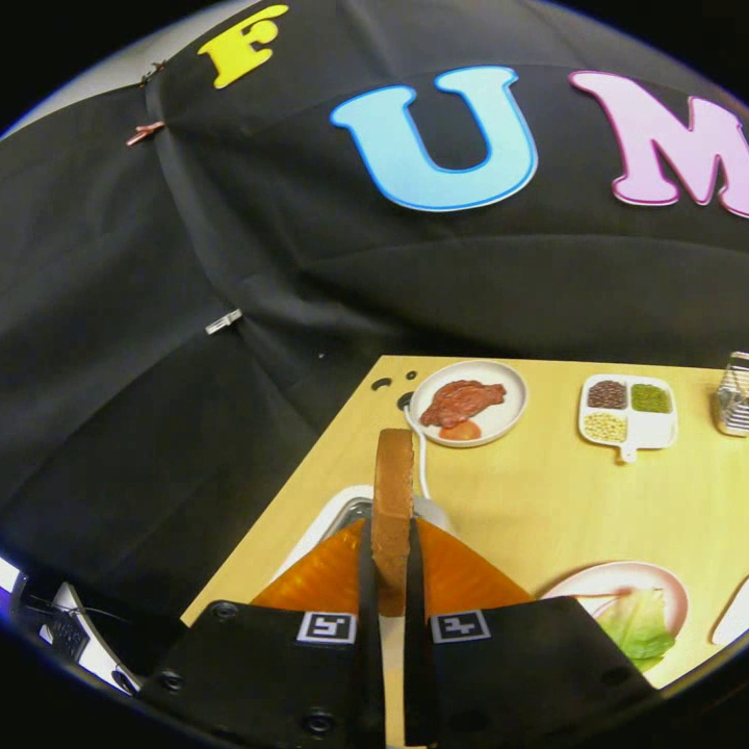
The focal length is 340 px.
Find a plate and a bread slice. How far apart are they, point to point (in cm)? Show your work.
Plate: at (498, 417), depth ~ 55.2 cm
Bread slice: at (392, 485), depth ~ 12.7 cm
Offset across the image ~ 17.4 cm
Depth offset = 55.2 - 12.7 = 42.5 cm
Straight-line distance = sqrt(offset across the image**2 + depth offset**2) = sqrt(17.4**2 + 42.5**2) = 45.9 cm
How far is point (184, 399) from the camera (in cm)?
73.2
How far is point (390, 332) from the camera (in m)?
0.823
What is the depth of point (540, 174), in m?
0.410
